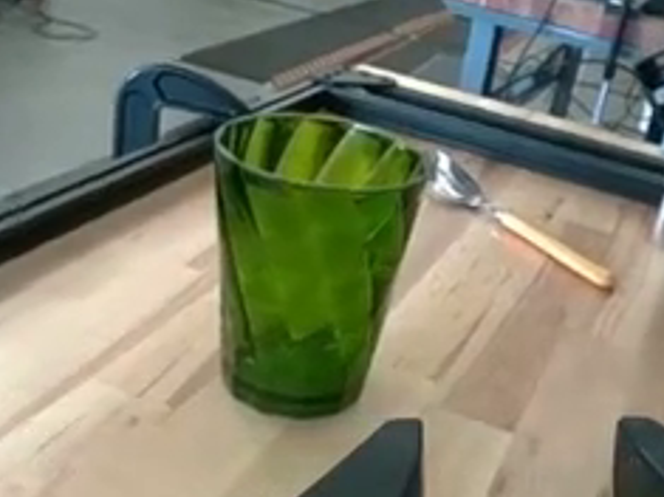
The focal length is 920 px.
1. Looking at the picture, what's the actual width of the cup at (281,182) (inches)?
It measures about 2.8 in.
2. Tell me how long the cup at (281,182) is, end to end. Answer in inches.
It measures roughly 5.3 in.
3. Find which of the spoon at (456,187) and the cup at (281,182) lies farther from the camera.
That's the spoon.
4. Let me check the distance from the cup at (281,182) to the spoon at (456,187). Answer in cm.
Approximately 34.6 cm.
